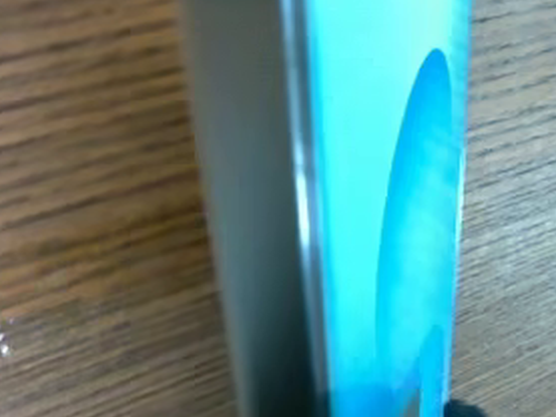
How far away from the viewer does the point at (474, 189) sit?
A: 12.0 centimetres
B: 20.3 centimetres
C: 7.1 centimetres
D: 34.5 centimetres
A

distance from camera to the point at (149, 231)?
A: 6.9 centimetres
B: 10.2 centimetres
B

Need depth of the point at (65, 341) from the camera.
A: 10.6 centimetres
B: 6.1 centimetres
A

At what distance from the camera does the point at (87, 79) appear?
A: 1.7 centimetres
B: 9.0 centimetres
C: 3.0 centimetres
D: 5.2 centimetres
B

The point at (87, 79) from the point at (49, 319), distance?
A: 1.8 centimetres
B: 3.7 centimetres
B

